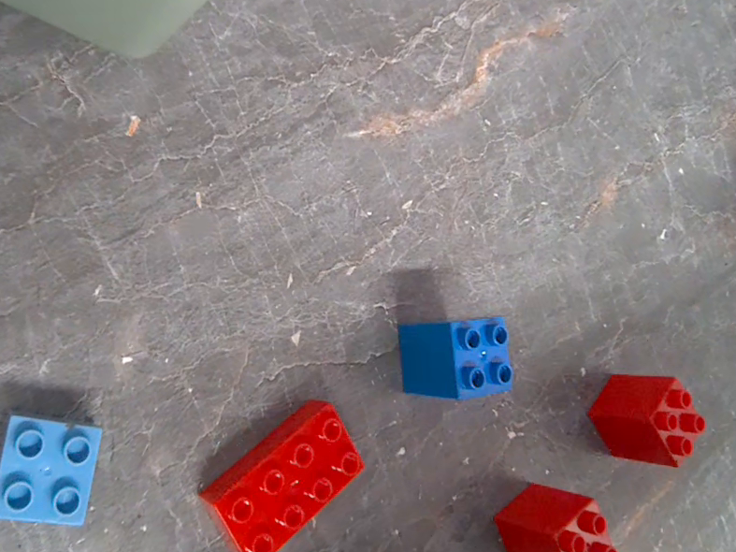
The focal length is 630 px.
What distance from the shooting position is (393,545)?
0.305m

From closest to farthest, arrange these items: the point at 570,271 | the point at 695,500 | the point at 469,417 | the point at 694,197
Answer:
the point at 469,417, the point at 570,271, the point at 695,500, the point at 694,197

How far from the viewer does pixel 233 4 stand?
279 mm

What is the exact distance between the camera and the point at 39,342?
0.719ft

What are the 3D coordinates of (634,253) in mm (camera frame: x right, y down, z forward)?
(160, -14, 427)

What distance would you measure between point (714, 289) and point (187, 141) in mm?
377

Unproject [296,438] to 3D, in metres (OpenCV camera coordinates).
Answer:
(-0.031, 0.063, 0.260)

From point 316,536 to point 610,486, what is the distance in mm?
195

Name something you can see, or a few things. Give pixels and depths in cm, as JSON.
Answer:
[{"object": "light-blue square brick", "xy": [48, 472], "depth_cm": 20.1}, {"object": "long red brick", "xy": [284, 485], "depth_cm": 25.3}, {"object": "dark-blue square brick", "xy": [456, 357], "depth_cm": 28.8}]

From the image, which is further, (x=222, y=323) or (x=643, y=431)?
(x=643, y=431)

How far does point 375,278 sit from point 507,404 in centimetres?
10.3

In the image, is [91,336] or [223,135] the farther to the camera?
[223,135]

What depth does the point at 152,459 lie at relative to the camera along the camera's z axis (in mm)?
241

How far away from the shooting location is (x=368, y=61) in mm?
321

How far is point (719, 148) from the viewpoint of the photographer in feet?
1.617

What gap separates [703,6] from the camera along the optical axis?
499mm

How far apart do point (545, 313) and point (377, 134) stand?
0.458ft

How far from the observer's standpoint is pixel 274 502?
0.251 meters
